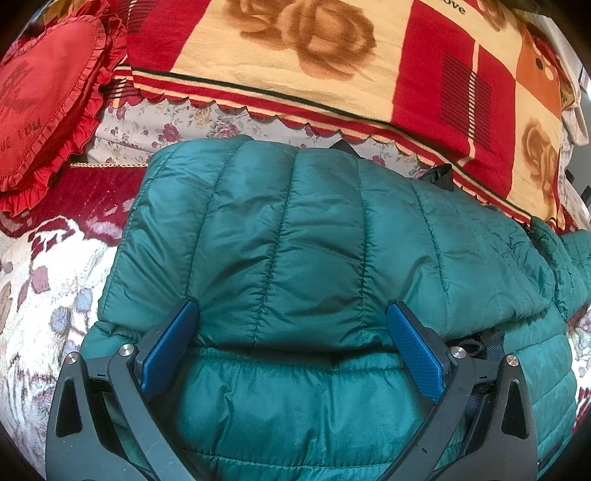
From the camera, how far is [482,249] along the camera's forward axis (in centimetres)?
13.1

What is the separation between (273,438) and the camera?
6.5 cm

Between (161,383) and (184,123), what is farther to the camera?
(184,123)

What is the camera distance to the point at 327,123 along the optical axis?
0.233m

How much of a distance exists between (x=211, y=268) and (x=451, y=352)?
111 millimetres

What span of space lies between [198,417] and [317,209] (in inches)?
4.69

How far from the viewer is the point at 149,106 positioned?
8.31 inches

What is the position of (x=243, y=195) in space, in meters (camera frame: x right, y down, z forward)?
(-0.028, -0.027, 0.128)

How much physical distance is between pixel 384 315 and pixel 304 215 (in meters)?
0.069

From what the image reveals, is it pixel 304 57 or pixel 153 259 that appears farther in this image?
pixel 304 57

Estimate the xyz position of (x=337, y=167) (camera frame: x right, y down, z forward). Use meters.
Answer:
(0.032, -0.055, 0.157)

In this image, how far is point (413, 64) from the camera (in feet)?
0.672

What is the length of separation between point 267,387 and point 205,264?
0.065m

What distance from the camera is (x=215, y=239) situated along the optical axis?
0.111 metres

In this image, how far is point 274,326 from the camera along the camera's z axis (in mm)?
96

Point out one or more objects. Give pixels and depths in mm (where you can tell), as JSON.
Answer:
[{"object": "bed", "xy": [41, 296]}, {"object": "green puffer jacket", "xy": [314, 241], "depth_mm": 115}]

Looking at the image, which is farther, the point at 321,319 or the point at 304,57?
the point at 304,57

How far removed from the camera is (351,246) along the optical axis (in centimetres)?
11.7
